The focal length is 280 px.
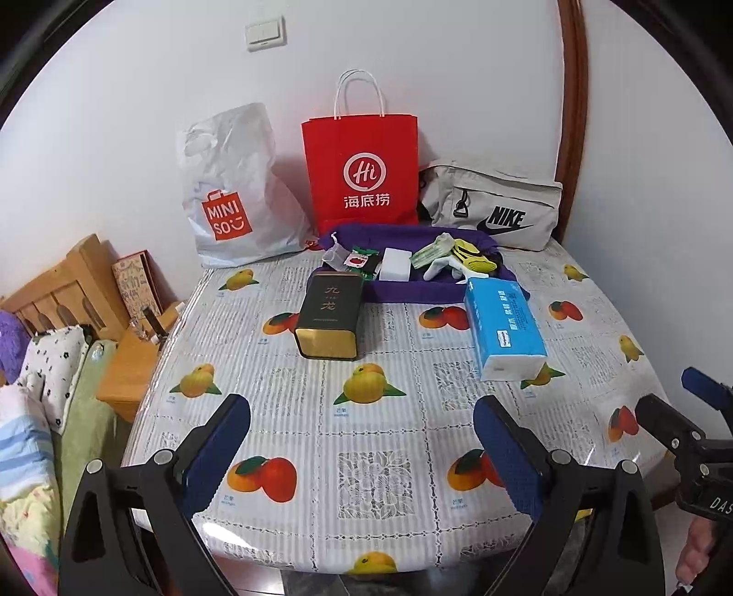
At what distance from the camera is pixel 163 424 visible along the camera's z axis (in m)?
0.299

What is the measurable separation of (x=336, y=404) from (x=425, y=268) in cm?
30.7

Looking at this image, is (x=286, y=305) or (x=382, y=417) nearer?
(x=382, y=417)

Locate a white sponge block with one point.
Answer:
(395, 263)

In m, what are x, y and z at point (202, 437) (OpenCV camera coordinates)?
(-0.052, 0.039, 0.076)

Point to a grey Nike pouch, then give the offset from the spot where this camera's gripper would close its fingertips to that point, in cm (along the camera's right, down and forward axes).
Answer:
(495, 206), offset (28.7, -27.6, 39.3)

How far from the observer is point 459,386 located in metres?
0.341

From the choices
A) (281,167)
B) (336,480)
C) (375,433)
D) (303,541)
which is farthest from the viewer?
(281,167)

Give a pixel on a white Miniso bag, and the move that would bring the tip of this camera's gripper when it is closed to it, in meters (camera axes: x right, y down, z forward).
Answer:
[228, 192], offset (-0.237, -0.259, 0.295)

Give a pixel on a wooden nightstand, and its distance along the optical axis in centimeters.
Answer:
[123,366], 58.9 centimeters

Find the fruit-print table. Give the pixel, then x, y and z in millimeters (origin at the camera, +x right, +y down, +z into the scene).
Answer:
(358,440), at (-5, 137, 297)

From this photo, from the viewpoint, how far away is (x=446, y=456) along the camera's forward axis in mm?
275

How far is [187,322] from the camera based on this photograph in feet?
1.468

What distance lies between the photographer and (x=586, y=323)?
40.1cm

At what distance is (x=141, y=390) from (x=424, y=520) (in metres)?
0.696

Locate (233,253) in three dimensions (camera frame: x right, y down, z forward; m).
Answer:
(-0.265, -0.135, 0.530)

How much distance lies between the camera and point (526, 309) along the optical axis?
0.354 meters

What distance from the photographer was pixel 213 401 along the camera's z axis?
1.091 feet

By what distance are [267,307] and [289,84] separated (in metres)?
0.502

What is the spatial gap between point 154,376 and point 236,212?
1.056 feet

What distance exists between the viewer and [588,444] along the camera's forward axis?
24.8cm

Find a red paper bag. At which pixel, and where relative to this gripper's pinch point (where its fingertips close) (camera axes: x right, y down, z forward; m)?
(361, 169), offset (-0.001, -0.334, 0.378)

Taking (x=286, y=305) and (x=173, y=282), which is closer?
(x=286, y=305)
